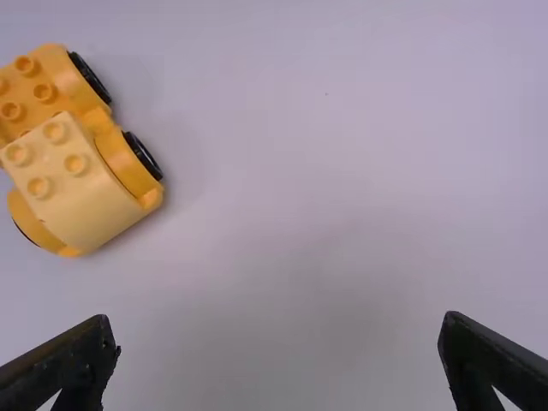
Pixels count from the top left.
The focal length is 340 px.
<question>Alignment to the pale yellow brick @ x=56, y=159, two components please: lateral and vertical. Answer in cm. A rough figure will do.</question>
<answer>Shift 9 cm left and 3 cm up.</answer>
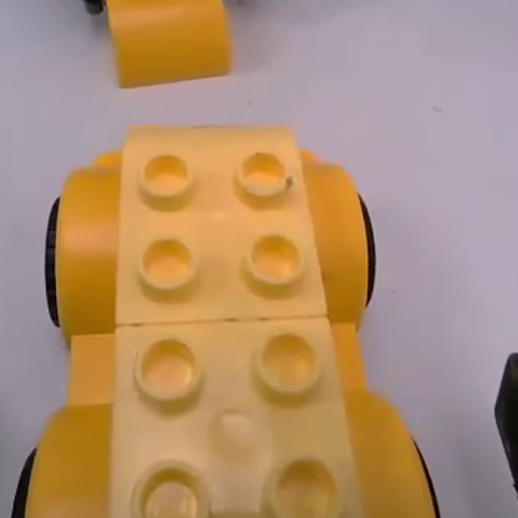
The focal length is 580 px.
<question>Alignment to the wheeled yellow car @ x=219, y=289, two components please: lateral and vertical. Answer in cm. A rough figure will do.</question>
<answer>Shift 0 cm left and 2 cm up.</answer>
